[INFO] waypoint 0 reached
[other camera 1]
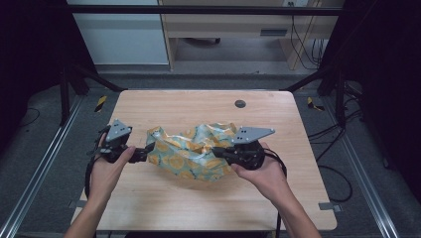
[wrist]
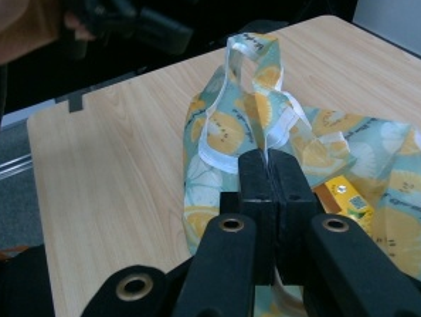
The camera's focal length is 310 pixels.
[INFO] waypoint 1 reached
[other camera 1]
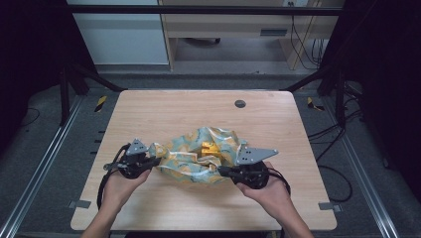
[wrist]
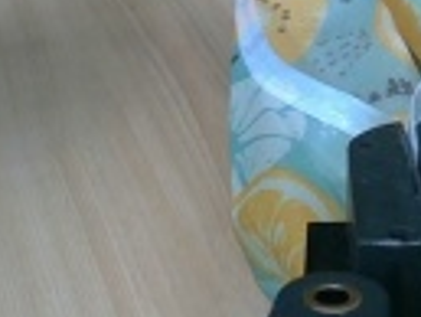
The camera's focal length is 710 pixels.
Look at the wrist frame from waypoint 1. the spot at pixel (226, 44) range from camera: 366 millimeters
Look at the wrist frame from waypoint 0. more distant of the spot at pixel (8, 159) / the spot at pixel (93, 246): The spot at pixel (8, 159)
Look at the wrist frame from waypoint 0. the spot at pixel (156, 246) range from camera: 317 millimeters
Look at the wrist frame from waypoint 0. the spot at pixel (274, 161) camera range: 100 millimeters
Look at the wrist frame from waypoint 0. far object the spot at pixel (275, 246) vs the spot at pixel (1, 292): The spot at pixel (1, 292)
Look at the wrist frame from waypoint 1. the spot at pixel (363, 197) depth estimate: 87 millimeters
